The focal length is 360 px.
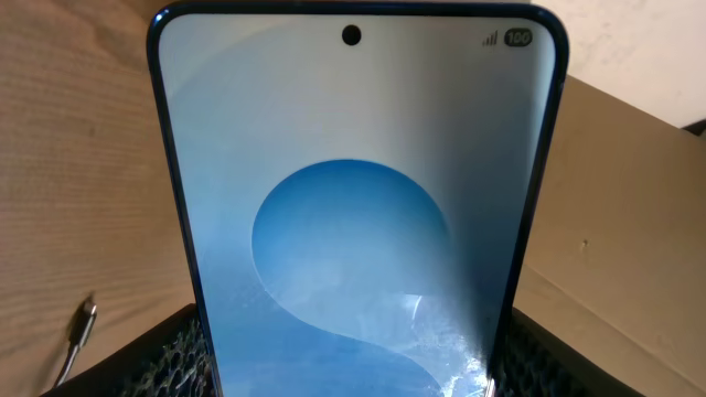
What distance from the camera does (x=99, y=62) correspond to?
155 millimetres

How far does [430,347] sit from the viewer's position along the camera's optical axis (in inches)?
3.59

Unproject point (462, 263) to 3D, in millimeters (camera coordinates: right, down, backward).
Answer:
(25, 15, -82)

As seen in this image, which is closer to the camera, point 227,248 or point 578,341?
point 227,248

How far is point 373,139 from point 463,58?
0.074 ft

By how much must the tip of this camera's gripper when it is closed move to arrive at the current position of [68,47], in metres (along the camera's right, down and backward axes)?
(-0.115, -0.095, -0.048)

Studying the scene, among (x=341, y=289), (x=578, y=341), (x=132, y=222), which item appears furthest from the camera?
(x=578, y=341)

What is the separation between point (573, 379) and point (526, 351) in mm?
15

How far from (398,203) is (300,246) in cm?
2.5

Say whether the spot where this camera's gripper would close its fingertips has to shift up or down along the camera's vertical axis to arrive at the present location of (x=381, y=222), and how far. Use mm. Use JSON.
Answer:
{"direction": "up", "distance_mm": 29}

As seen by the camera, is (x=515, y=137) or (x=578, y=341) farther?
(x=578, y=341)

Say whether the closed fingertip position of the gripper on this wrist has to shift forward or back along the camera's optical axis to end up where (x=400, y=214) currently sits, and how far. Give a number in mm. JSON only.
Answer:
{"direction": "back", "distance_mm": 17}

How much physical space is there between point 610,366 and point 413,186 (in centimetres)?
94.6

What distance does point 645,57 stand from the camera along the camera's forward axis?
1.928ft

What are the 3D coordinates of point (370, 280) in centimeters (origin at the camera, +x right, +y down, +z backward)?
(0.3, 1.9, -8.5)

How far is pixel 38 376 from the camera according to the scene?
0.239 metres

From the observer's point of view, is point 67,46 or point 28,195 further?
point 28,195

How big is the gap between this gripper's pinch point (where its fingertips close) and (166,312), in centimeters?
28.5

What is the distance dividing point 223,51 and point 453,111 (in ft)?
0.149

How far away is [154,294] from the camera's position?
0.289 metres

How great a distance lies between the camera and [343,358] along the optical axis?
3.69 inches

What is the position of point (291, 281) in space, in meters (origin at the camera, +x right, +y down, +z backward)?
(-0.015, 0.020, -0.086)

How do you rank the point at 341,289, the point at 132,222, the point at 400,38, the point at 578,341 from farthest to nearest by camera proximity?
the point at 578,341 → the point at 132,222 → the point at 341,289 → the point at 400,38

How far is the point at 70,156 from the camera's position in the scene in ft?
0.555

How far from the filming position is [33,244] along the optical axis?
0.595 feet

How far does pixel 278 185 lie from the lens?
0.077 metres

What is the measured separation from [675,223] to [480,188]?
0.900 m
